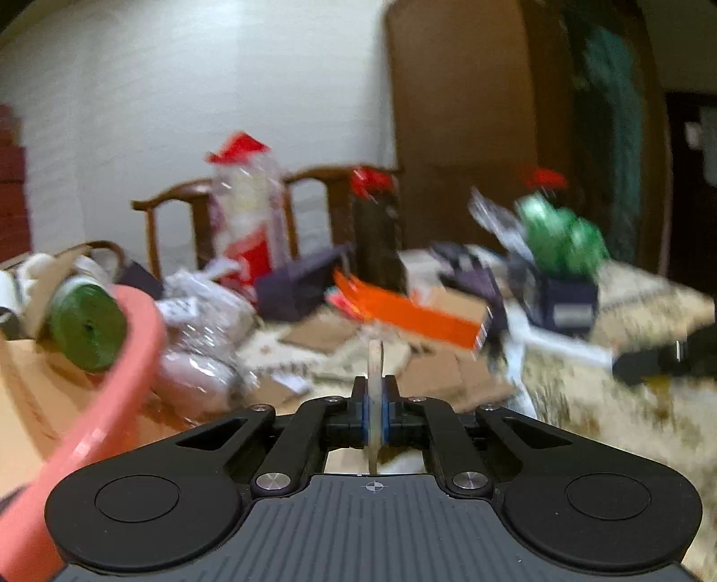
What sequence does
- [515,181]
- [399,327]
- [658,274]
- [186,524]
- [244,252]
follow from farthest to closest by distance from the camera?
[658,274] → [515,181] → [244,252] → [399,327] → [186,524]

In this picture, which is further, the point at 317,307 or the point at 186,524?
the point at 317,307

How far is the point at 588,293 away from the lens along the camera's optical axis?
0.277m

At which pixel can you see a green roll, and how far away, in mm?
(88, 331), 135 mm

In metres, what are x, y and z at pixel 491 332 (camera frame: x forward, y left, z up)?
(0.296, -0.110, -0.027)

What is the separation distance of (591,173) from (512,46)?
40.7 cm

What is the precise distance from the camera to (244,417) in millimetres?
87

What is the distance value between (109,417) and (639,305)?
1.721 ft

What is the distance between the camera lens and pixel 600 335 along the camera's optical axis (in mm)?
297

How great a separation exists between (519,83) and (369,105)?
31.78 inches

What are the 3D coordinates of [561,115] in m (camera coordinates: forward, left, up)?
(0.637, -0.469, 0.466)

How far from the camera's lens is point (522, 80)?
0.607 metres

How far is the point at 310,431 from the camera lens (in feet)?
0.269

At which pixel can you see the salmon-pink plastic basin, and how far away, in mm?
(112, 381), 101 mm

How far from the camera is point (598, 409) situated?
0.199 metres

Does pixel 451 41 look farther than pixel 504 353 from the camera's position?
Yes

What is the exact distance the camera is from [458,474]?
0.062 meters

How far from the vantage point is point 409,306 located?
0.998 feet

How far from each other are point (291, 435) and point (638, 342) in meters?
0.357
